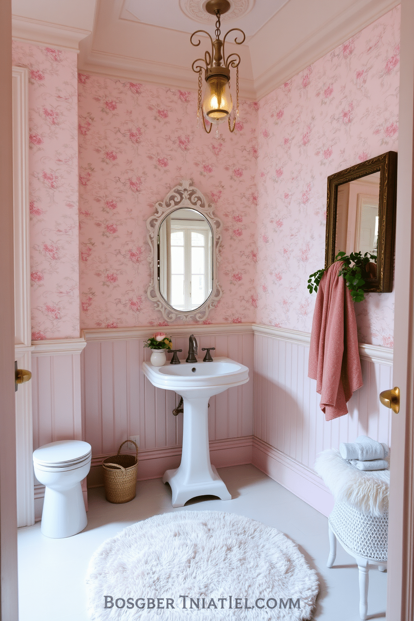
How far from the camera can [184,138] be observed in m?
3.04

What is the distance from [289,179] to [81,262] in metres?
1.47

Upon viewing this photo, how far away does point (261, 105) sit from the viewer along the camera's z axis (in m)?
3.19

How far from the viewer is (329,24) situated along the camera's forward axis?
2318 mm

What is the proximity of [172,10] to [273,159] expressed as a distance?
109 centimetres

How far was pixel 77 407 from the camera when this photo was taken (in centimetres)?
259

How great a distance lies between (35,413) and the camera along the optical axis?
8.19 feet

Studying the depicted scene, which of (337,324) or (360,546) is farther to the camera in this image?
(337,324)

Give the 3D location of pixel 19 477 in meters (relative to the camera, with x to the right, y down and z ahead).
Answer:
(-1.04, 0.92, 2.40)

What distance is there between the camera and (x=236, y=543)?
219 cm

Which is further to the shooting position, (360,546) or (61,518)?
(61,518)

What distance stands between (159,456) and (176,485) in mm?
390

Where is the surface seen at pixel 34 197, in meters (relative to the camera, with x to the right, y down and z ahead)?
(-0.96, -0.63, 2.42)

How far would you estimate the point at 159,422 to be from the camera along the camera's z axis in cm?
309

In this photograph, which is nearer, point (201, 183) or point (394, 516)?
point (394, 516)

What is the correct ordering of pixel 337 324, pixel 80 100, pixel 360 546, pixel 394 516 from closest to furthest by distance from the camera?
pixel 394 516
pixel 360 546
pixel 337 324
pixel 80 100

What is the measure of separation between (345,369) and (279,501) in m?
1.05

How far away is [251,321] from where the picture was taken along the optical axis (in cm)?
336

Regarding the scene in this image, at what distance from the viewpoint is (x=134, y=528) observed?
7.72ft

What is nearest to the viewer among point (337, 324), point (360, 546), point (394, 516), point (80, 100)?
point (394, 516)

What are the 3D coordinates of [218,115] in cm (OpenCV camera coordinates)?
(5, -88, 196)

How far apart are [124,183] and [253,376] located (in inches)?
67.1

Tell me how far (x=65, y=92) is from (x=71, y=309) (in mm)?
1222
